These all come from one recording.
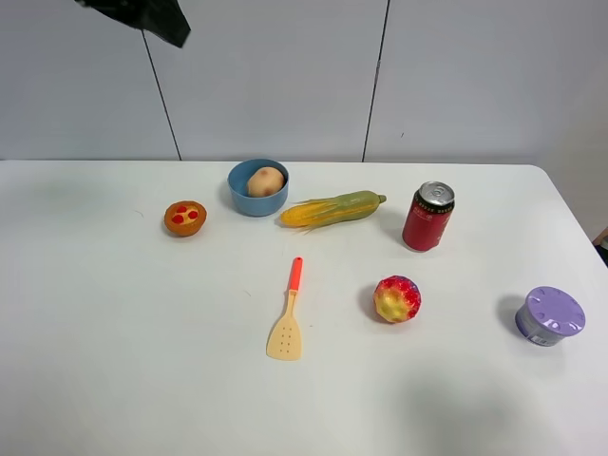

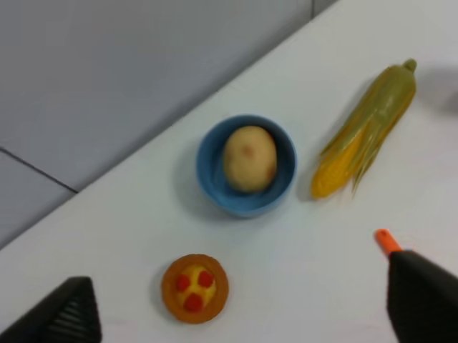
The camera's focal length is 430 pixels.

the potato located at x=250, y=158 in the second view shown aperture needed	2.3 inches
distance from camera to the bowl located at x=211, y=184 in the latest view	19.8 inches
